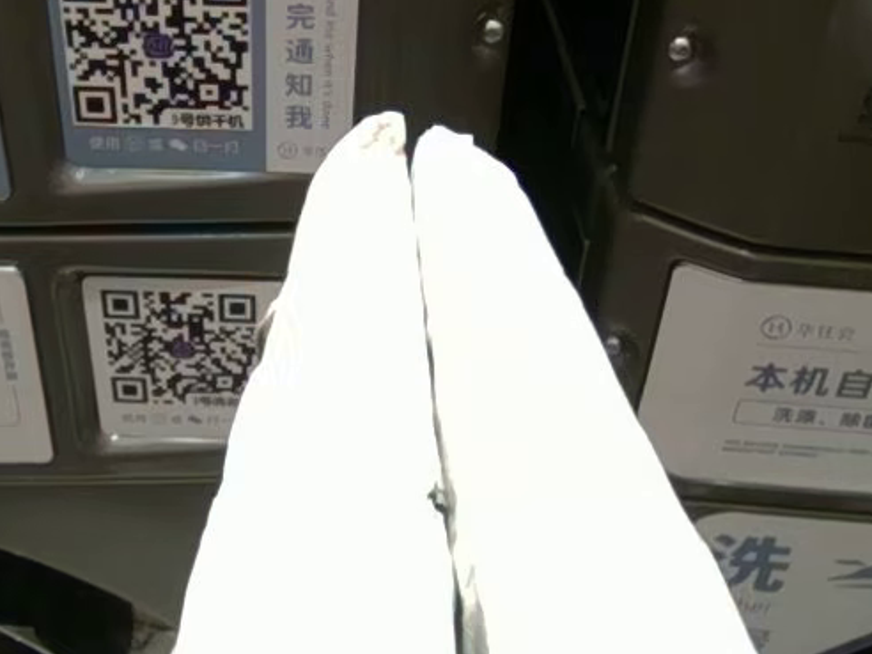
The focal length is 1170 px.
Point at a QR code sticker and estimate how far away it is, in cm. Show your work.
Position in the image: (155, 13)
Opposite edges: (64, 44), (252, 44)
Size in pixels = 252 - 64 = 188 px
Actual size ~ 6.2 cm
Depth = focal length * actual size / size in pixels = 1170 * 6.2 / 188 = 38.6 cm
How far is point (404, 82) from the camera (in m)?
0.399
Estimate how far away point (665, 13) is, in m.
0.398
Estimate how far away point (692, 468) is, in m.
0.492
